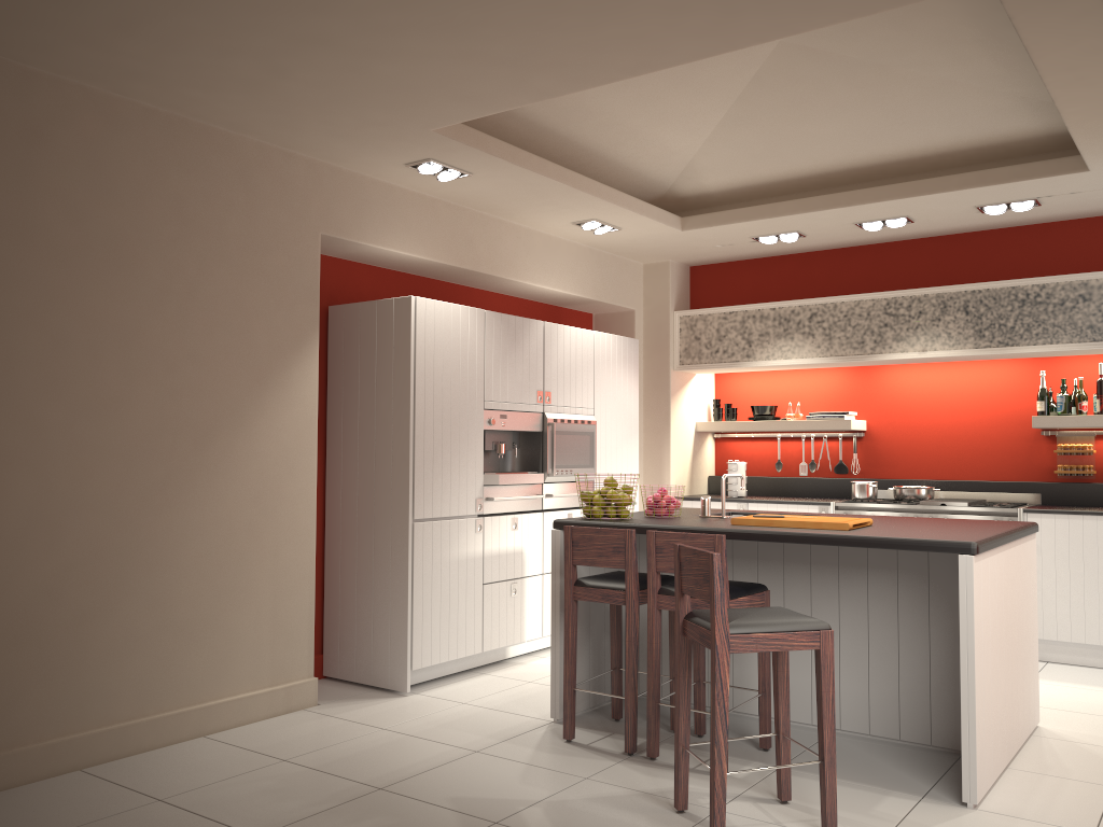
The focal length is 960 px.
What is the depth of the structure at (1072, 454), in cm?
688.8
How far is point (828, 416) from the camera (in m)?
7.804
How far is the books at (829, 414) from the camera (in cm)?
783.3
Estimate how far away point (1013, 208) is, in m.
6.191
